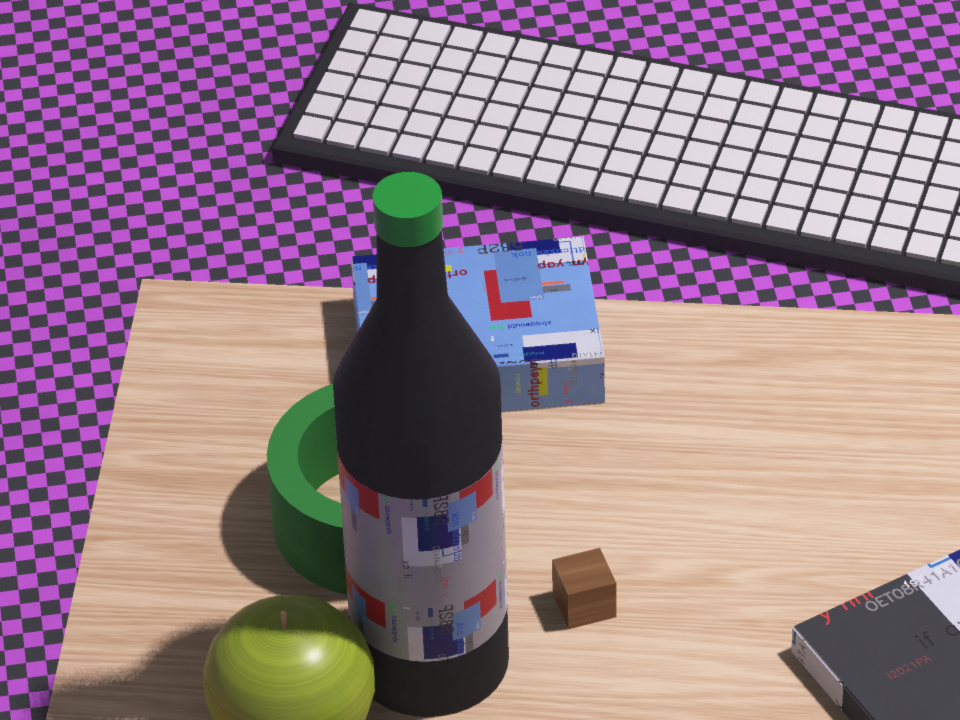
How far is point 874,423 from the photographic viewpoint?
6.910 feet

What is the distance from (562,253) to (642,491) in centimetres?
14.9

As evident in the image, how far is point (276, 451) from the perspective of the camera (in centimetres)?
203.5

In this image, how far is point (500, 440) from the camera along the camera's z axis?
188.5 centimetres

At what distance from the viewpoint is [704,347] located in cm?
214.9

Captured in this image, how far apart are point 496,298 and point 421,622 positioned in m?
0.259

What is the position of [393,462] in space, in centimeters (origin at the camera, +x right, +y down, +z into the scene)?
(-3.9, 4.6, 185.4)

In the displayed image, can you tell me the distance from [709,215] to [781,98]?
10.2 centimetres

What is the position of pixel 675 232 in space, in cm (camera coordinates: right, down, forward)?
(10.4, -6.8, 220.2)

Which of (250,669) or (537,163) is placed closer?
(250,669)

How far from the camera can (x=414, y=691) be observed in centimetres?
196.1

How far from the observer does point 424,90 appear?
227.6cm

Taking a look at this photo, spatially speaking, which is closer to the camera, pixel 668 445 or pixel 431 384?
pixel 431 384

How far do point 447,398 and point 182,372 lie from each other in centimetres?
33.8

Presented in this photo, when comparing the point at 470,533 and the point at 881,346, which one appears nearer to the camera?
the point at 470,533

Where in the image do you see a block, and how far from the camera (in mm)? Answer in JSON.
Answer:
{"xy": [584, 588], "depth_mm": 1996}

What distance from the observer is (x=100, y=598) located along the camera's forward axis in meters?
2.033

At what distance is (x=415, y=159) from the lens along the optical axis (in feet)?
7.342
